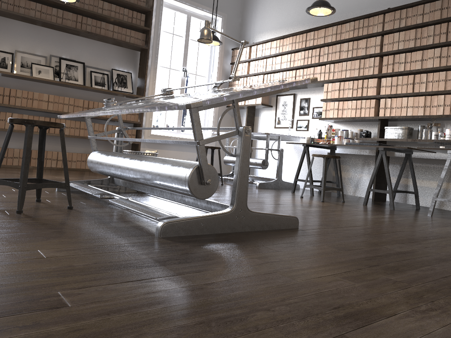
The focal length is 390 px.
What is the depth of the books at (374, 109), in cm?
504.3
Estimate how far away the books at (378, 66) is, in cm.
505.5
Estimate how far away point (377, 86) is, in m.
5.01
